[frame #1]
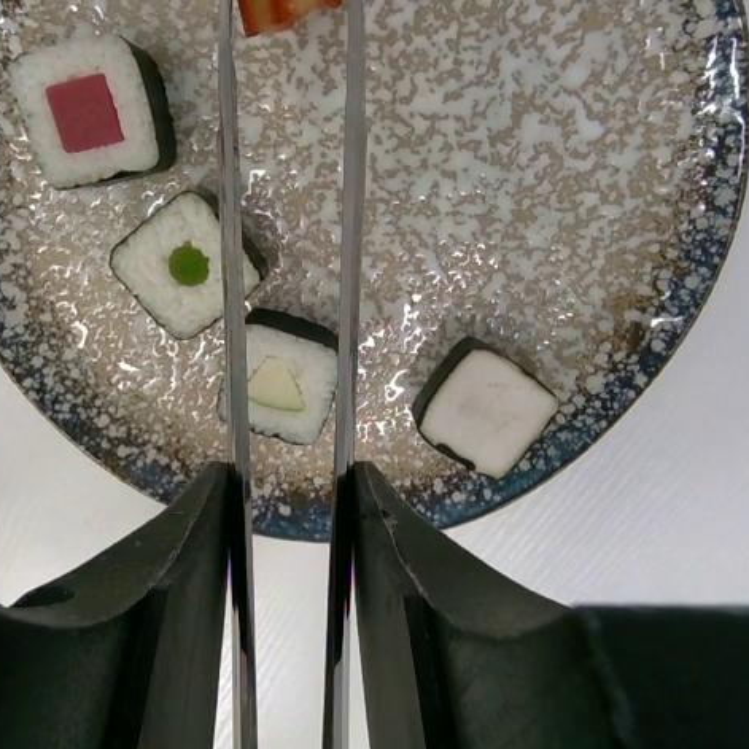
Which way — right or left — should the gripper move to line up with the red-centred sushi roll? Left.
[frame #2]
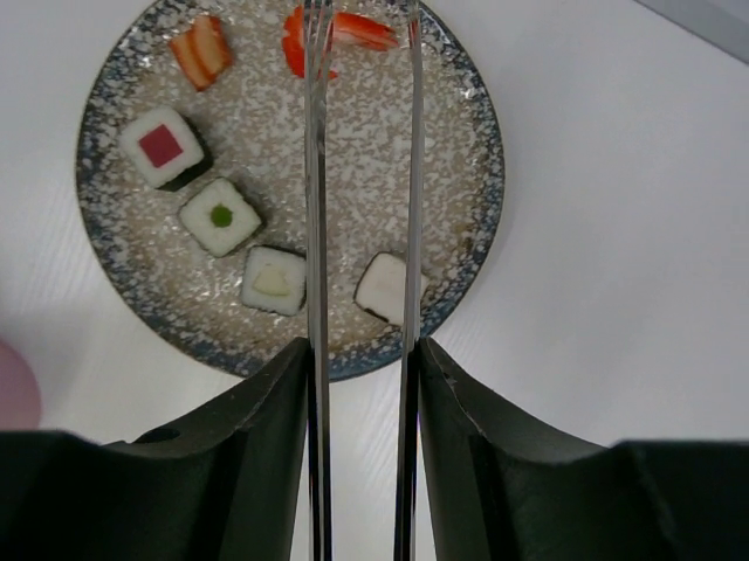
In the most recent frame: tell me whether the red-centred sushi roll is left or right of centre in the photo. Left.
